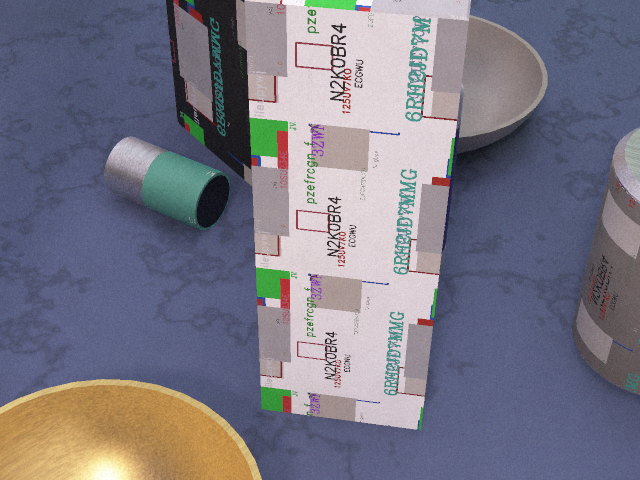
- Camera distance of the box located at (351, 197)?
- Around 38.6 centimeters
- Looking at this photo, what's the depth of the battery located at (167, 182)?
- Around 55.3 centimeters
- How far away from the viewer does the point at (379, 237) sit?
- Around 39.7 centimeters
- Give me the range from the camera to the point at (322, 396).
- Around 46.3 centimeters
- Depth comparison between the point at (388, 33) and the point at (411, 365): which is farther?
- The point at (411, 365)
